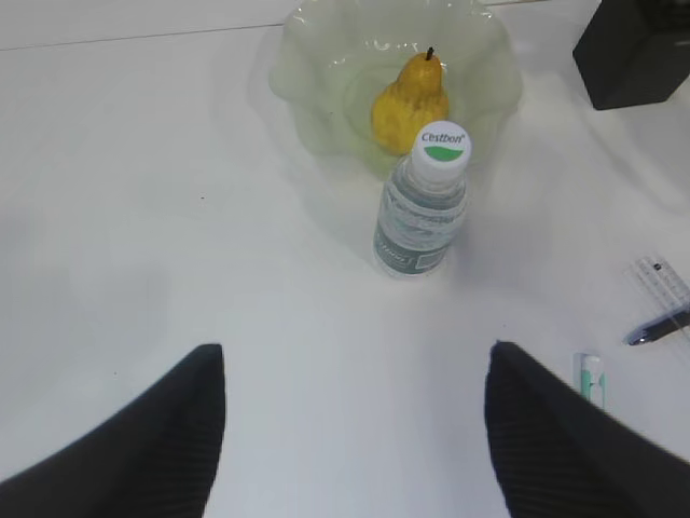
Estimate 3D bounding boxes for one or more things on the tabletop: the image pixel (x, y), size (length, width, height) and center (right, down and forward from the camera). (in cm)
- clear plastic water bottle: [424, 202]; [4.7, 4.4, 18.1]; [5.0, -2.3, 37.6] cm

